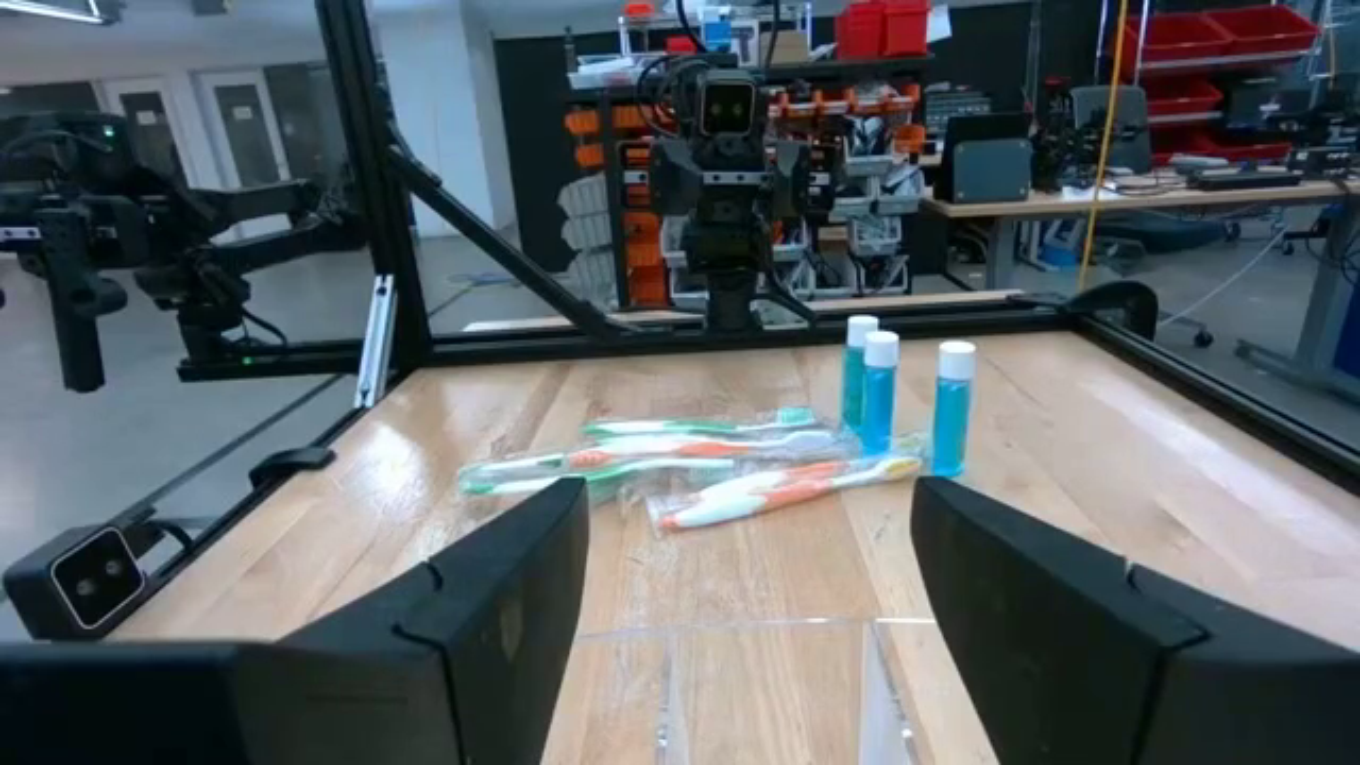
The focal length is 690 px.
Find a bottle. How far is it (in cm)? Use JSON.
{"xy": [880, 343], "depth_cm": 46.5}
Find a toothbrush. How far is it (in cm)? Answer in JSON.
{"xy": [734, 502], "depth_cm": 44.3}
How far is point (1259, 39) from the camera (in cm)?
412.6
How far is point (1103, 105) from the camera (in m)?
2.680
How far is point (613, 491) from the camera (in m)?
0.475
